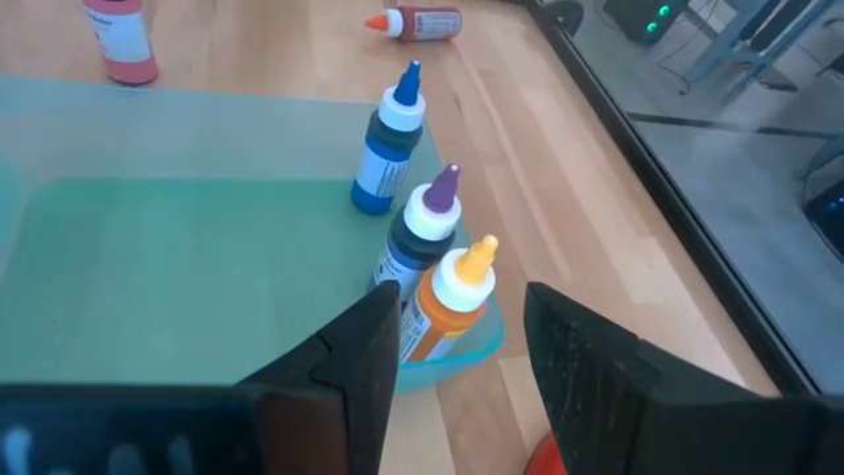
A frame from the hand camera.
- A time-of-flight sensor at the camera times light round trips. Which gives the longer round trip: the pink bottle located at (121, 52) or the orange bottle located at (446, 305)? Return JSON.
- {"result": "the pink bottle"}
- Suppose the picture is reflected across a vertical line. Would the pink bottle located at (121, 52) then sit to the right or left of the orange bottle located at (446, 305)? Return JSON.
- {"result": "right"}
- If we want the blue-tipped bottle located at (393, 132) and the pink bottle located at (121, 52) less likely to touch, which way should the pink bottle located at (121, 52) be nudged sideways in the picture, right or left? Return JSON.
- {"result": "left"}
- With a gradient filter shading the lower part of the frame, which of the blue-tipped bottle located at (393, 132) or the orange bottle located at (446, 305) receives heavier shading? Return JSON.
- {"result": "the orange bottle"}
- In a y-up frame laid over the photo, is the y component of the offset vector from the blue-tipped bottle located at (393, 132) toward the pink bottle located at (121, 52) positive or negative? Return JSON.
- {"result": "positive"}
